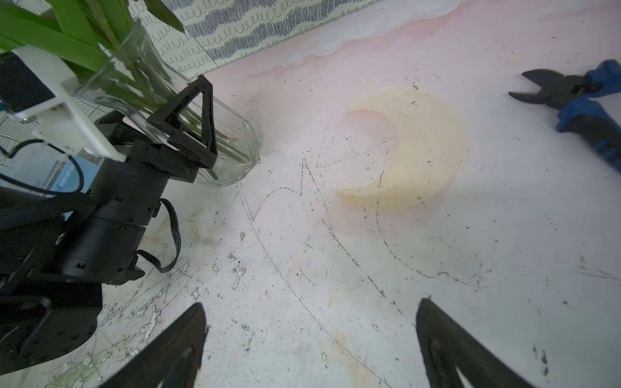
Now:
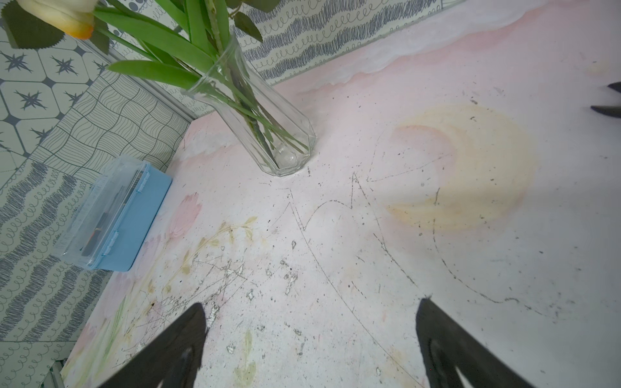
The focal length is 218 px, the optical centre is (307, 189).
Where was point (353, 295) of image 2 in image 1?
[301, 283]
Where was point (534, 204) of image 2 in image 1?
[463, 183]
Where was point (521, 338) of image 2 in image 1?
[449, 308]
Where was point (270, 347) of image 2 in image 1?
[217, 346]
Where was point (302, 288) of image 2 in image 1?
[250, 281]
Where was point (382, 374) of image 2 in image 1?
[327, 359]
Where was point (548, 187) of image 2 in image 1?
[474, 167]
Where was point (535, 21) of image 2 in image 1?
[467, 12]
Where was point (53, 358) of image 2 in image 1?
out of view
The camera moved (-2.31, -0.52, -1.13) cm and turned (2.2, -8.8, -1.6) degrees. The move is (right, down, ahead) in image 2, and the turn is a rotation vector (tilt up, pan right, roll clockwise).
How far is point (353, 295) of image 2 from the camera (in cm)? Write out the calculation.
Match in image 1: (301, 283)
Lens distortion: small, but non-square pixels can throw off triangulation
Depth by eye ≈ 22.9 cm
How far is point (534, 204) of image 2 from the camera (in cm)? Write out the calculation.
Match in image 1: (463, 183)
Lens distortion: small
Without the rotation = (463, 183) rotated by (-2.2, 8.8, 1.6) degrees = (520, 197)
Disparity in x = 520 − 534 = -14 px
Pixels from centre = 520 − 307 = 213 px
Depth = (focal length × move right − pixels from centre × move ahead) / disparity = (218 × (-2.31) − 213 × (-1.13)) / (-14) = (-503.58 − (-240.69)) / (-14) = -262.89 / (-14) = 18.8 cm
